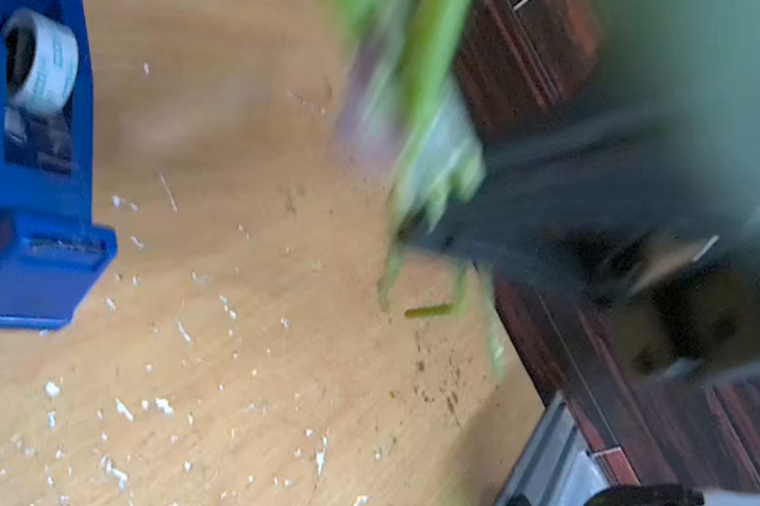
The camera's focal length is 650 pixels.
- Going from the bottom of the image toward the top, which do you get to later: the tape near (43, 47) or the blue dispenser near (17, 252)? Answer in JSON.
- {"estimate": "the tape"}
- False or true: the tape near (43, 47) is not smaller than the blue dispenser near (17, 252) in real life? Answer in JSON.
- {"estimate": "false"}
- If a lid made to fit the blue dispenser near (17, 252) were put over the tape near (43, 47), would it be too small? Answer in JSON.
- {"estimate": "no"}
